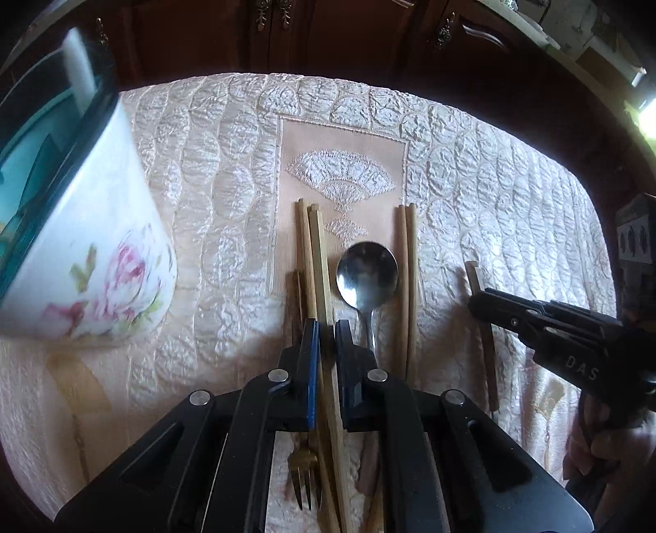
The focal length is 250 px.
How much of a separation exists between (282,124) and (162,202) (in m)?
0.104

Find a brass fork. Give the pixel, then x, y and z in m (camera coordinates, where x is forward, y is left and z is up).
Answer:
(304, 468), at (0.107, 0.011, -0.110)

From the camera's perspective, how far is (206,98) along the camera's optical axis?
14.6 centimetres

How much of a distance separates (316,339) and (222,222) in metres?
0.101

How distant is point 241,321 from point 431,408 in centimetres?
10.7

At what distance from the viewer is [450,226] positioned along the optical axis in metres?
0.186

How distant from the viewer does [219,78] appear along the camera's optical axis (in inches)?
5.82

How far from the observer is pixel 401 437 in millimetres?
50

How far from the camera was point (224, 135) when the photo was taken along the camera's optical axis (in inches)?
6.16

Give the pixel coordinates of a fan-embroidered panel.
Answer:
(342, 172)

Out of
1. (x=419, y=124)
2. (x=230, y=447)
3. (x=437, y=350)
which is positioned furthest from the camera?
(x=419, y=124)

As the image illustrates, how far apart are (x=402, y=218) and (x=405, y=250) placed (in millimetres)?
26

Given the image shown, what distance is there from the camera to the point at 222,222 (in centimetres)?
15.5

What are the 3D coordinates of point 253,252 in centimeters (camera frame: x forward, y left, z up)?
(15.0, 4.3, 1.0)

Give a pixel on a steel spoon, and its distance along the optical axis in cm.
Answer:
(366,272), 14.7 cm

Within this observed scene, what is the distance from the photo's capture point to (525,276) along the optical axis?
185mm

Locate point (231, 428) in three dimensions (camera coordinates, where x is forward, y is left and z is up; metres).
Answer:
(0.053, 0.024, -0.042)

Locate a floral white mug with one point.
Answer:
(102, 262)

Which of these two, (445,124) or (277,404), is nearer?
(277,404)

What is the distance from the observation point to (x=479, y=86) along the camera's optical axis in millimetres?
518
